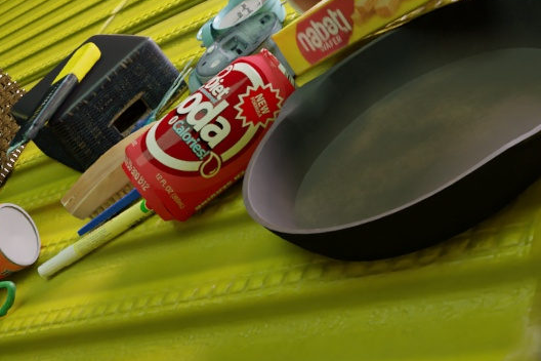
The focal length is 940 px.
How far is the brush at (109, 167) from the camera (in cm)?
84.2
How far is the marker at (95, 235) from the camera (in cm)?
80.1
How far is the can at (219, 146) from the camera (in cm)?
73.0
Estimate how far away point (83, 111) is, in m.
0.993
